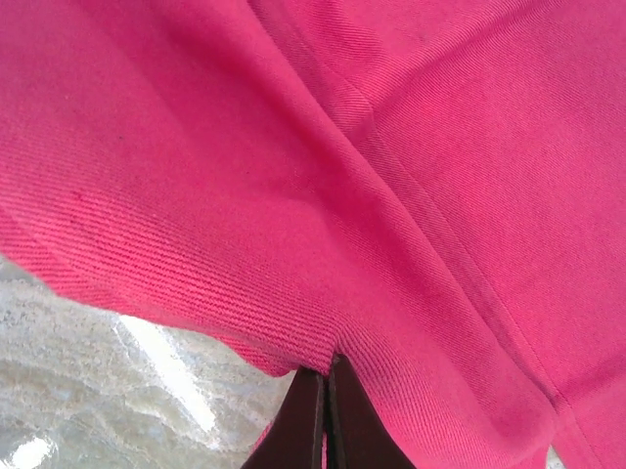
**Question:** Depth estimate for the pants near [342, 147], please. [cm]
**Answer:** 21.4 centimeters

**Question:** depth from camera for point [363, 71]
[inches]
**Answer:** 8.8 inches

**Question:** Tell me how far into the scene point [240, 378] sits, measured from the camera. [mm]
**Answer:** 243 millimeters

